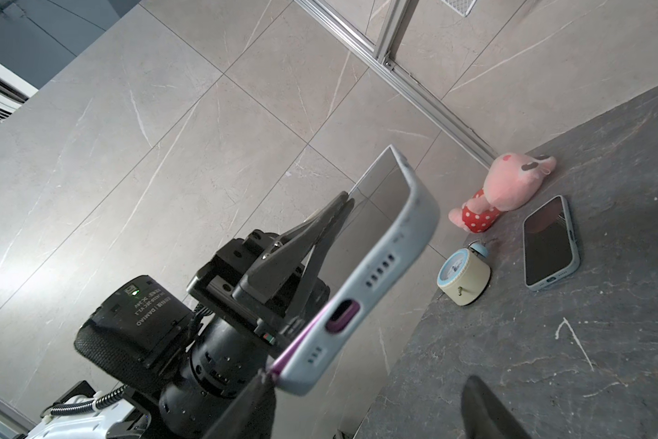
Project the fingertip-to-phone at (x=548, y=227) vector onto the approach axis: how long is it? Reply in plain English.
Along the gripper's pointing direction, the phone at (x=548, y=227) lies ahead of the fingertips by 13.0 inches.
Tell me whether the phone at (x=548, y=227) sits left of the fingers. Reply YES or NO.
NO
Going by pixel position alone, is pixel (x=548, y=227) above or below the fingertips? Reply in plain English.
Pixel (x=548, y=227) appears above the fingertips in the picture.
